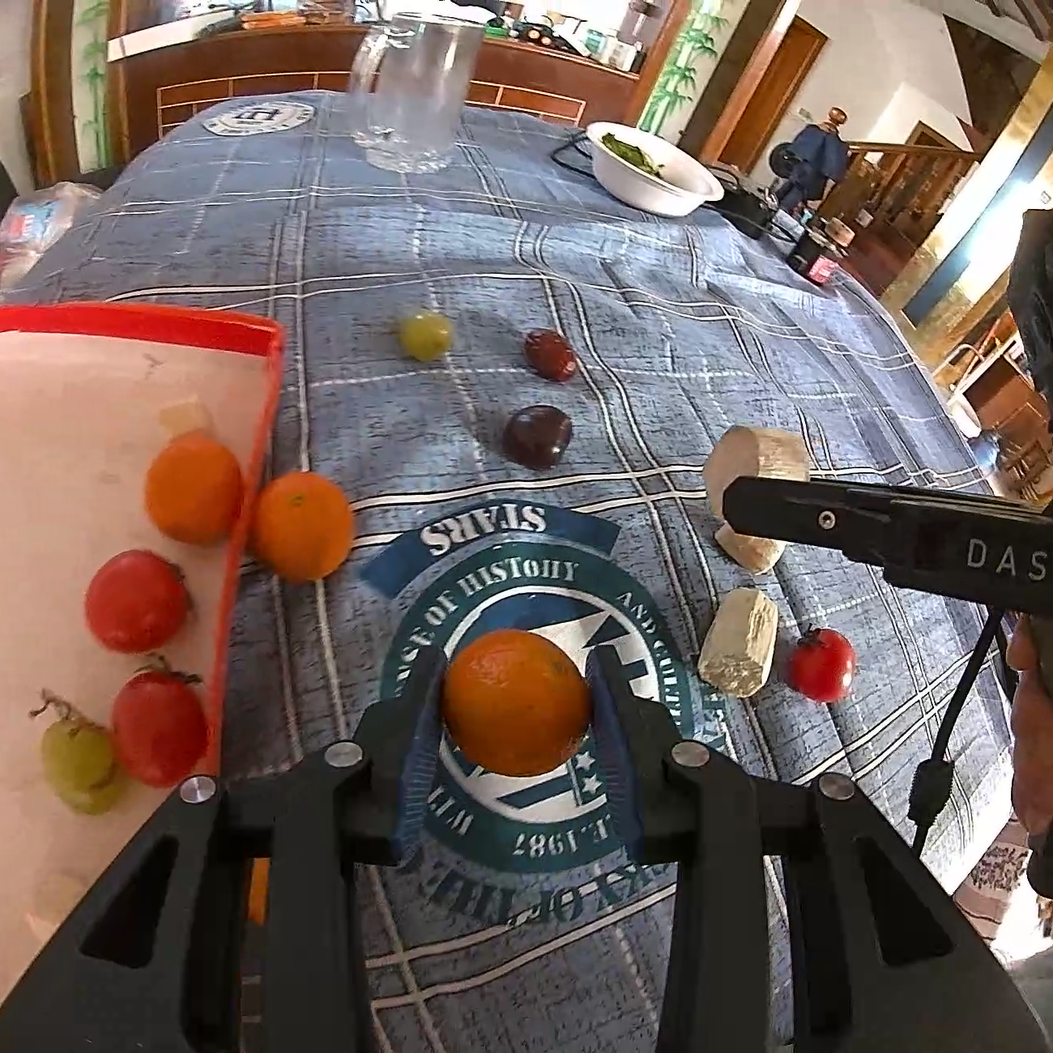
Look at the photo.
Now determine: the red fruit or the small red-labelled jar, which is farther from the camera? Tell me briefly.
The small red-labelled jar sits farther back.
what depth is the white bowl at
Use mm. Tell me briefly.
About 413 millimetres from the camera.
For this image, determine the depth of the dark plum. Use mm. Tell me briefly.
Approximately 198 millimetres.
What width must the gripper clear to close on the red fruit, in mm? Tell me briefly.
Looks like 25 millimetres.
